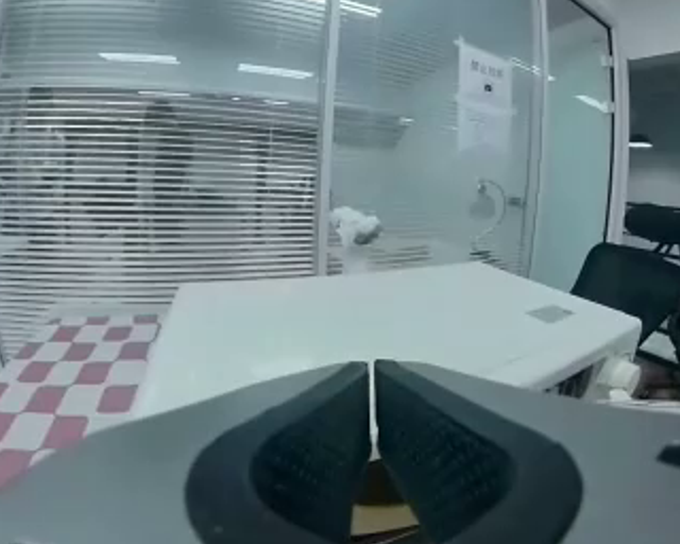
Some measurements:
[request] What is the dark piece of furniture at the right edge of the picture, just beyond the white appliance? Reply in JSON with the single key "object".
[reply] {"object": "chair"}
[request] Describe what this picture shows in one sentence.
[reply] A gripper with dark fingers faces a white box-shaped appliance beside a checkered surface, with a glass partition and horizontal blinds behind it.
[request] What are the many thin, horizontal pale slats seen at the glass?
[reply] Window blinds
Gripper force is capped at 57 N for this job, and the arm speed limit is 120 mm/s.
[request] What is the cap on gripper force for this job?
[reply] 57 N
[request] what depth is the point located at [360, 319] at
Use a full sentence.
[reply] The camera sees the point located at [360, 319] at a depth of 290 mm.
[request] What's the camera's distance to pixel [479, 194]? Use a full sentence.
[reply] The camera's distance to pixel [479, 194] comes out to 1195 mm.
